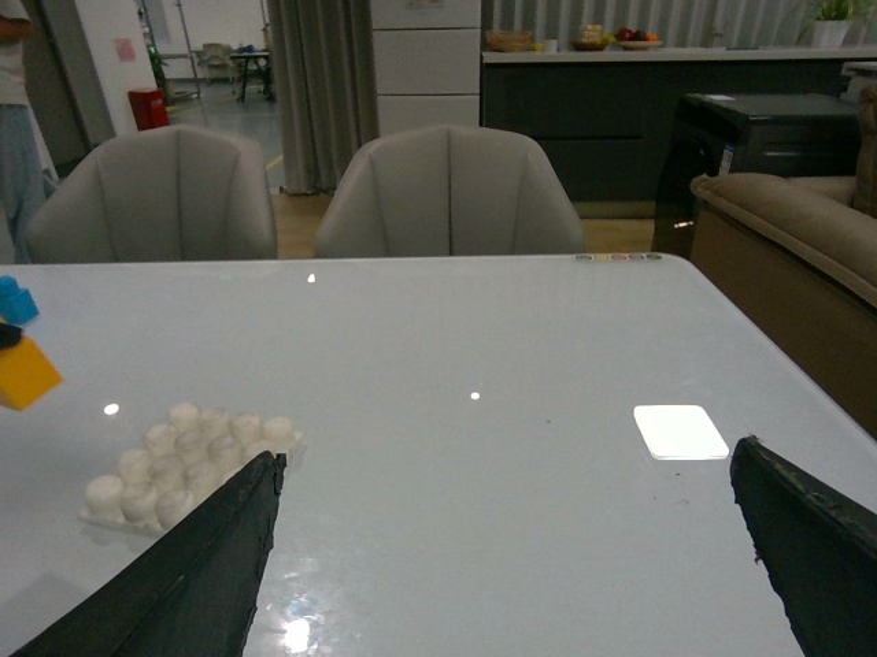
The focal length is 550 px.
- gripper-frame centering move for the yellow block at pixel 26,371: 0.28 m to the left, 0.13 m down
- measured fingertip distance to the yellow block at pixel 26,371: 0.37 m
